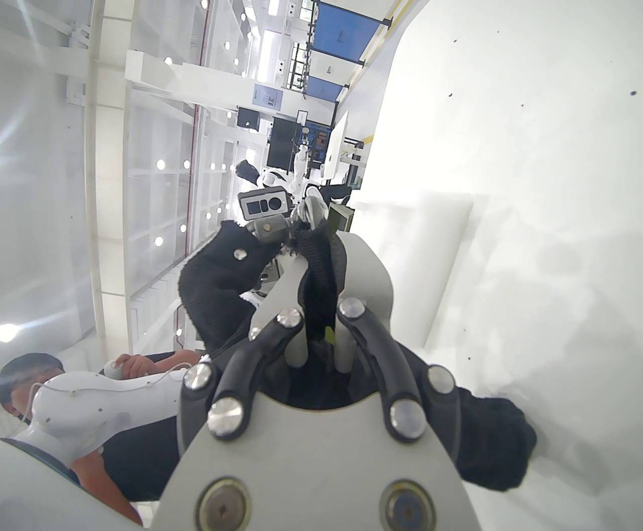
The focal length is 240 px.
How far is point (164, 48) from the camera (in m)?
4.150
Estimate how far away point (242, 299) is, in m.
0.113
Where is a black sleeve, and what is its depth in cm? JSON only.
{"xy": [213, 281], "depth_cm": 10.9}
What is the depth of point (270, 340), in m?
0.079
